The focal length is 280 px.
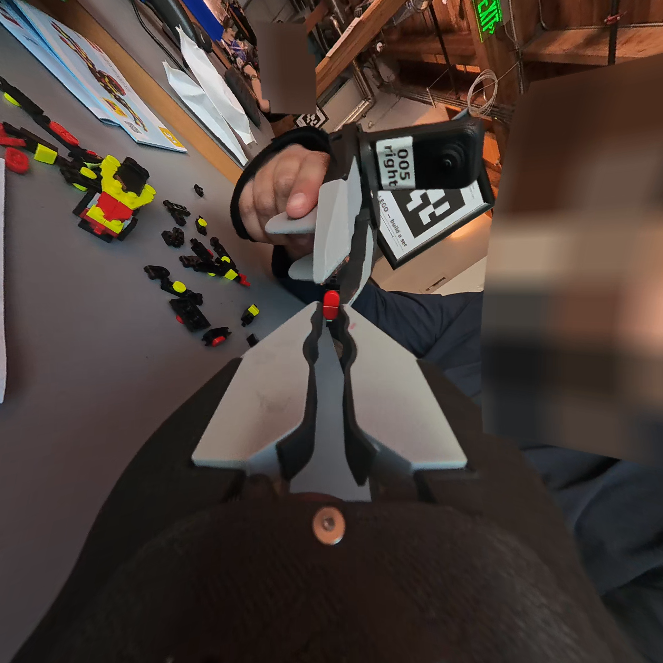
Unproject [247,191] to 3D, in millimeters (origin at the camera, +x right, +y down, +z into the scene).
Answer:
(-66, -110, 219)

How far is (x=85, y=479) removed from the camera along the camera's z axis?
0.098m

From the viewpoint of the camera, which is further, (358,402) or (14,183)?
(14,183)

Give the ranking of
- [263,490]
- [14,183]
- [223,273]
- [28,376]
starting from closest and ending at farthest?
[263,490]
[28,376]
[14,183]
[223,273]

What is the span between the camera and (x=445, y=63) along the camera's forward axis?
4.106 m

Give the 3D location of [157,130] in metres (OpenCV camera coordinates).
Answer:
(-0.199, -0.231, 0.319)

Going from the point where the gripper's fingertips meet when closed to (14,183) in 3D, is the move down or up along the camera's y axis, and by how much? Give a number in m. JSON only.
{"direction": "up", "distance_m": 0.061}

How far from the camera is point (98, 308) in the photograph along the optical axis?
139 mm

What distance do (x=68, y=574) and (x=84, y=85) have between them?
14.32 inches

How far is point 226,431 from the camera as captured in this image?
7.1cm

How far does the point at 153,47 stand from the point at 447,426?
2.133ft

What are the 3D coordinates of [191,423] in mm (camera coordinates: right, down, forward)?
(-37, 24, 73)

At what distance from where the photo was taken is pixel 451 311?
0.464 meters

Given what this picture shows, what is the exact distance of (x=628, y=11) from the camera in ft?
7.300

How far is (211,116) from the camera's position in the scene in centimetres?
38.6

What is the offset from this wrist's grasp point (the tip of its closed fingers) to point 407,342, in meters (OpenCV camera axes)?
(0.126, 0.034, 0.309)

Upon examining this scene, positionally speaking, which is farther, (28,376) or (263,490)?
(28,376)

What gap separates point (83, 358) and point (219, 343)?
0.079 metres

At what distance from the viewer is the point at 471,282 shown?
326.8cm

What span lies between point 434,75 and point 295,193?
6085mm

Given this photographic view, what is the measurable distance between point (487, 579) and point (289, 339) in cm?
8.1

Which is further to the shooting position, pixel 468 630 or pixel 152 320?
pixel 152 320

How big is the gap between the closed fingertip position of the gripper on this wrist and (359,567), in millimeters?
120

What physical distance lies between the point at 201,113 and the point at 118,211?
12.37 inches

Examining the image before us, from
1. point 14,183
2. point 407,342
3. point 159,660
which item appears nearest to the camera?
point 159,660

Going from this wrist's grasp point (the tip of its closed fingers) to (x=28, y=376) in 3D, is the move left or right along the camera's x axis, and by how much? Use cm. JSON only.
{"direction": "left", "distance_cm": 11.1}

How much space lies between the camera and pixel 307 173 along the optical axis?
0.181m
